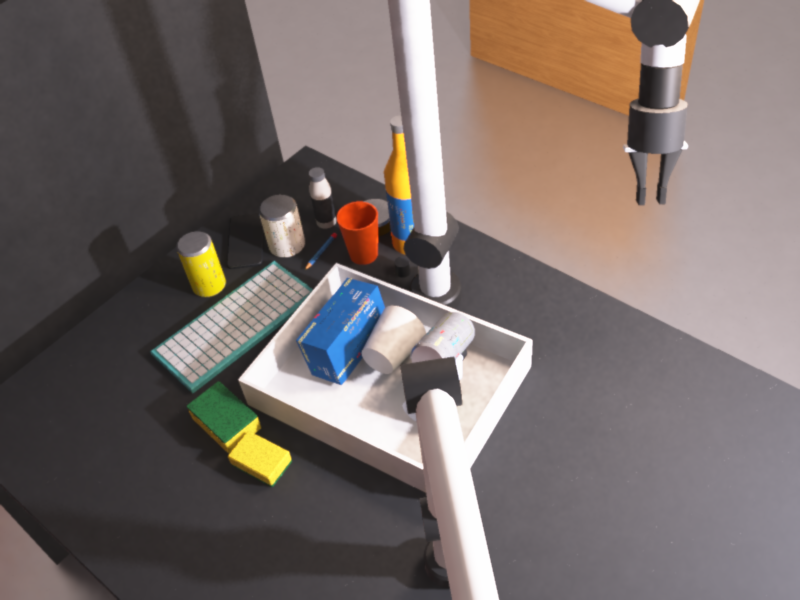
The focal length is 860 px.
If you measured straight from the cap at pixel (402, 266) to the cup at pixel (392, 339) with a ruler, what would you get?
0.22m
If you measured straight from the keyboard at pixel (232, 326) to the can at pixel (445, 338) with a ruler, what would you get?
0.44m
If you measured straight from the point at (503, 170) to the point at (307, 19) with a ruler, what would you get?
1.29m
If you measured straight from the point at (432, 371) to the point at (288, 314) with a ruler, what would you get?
0.69m
